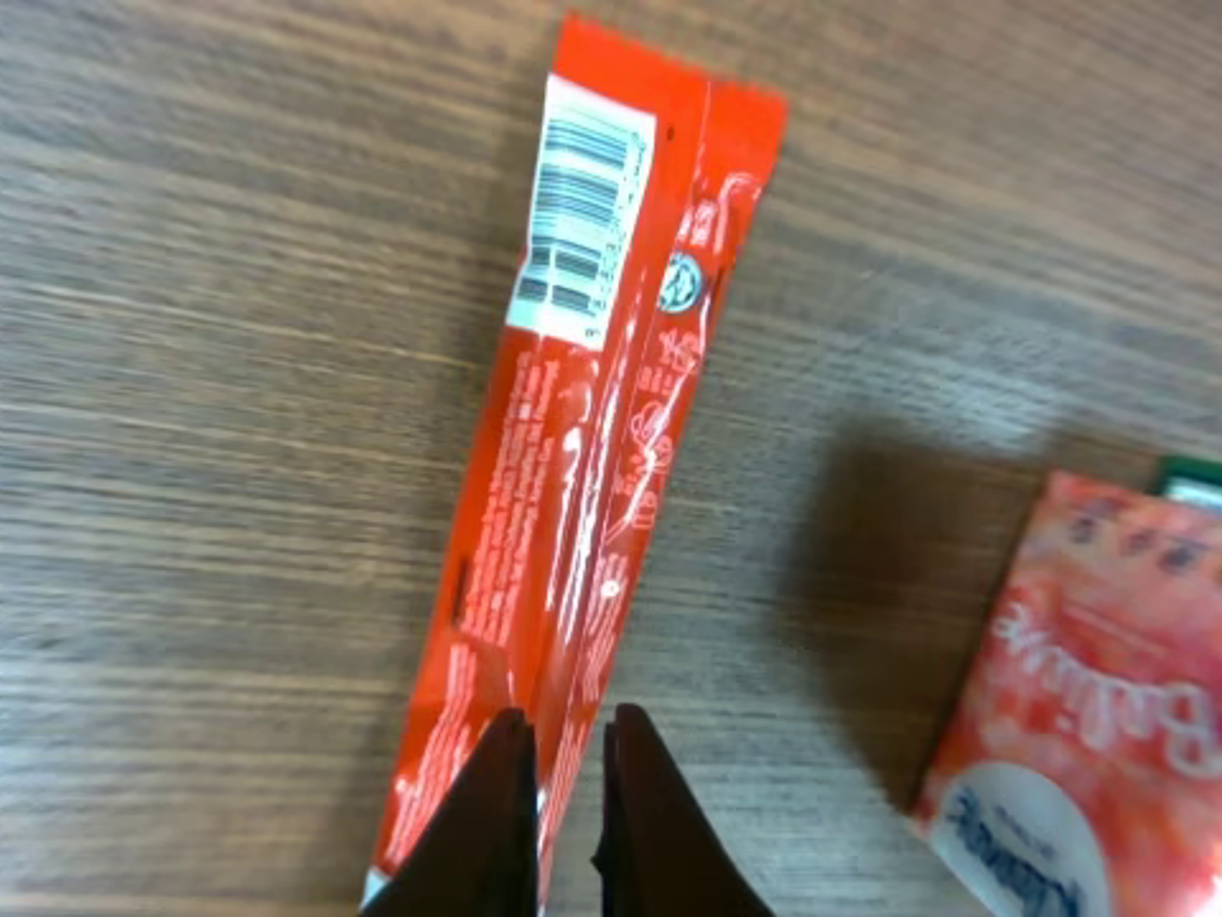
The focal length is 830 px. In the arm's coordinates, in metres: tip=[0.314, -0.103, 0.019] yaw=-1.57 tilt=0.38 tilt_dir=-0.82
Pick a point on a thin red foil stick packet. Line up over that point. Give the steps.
Thin red foil stick packet: pixel (660, 138)
Going straight down, the gripper lands at: (535, 690)
Offset right in the image ~ 0.018 m
Offset up in the image ~ 0.071 m
Image right, in the arm's axes = (cos(yaw), sin(yaw)) = (cos(-1.57), sin(-1.57)) = (0.001, -1.000)
Image up, in the arm's axes = (-sin(yaw), cos(yaw)) = (1.000, 0.001)
Move = offset right * image right + offset up * image up = 0.018 * (0.001, -1.000) + 0.071 * (1.000, 0.001) = (0.071, -0.018) m
Target = tip + move = (0.314, -0.103) + (0.071, -0.018) = (0.385, -0.121) m
Length of the move = sqrt(0.071**2 + (-0.018)**2) = 0.073 m
Lined up before the move (within 0.02 m)? 0.073 >= 0.02, so no
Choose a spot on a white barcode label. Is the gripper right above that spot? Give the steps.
White barcode label: pixel (599, 131)
Going straight down, the gripper lands at: (535, 690)
Offset right in the image ~ 0.010 m
Offset up in the image ~ 0.072 m
Image right, in the arm's axes = (cos(yaw), sin(yaw)) = (cos(-1.57), sin(-1.57)) = (0.001, -1.000)
Image up, in the arm's axes = (-sin(yaw), cos(yaw)) = (1.000, 0.001)
Move = offset right * image right + offset up * image up = 0.010 * (0.001, -1.000) + 0.072 * (1.000, 0.001) = (0.072, -0.010) m
Target = tip + move = (0.314, -0.103) + (0.072, -0.010) = (0.386, -0.113) m
Length of the move = sqrt(0.072**2 + (-0.010)**2) = 0.073 m
Lined up (within 0.02 m)? 0.073 >= 0.02, so no
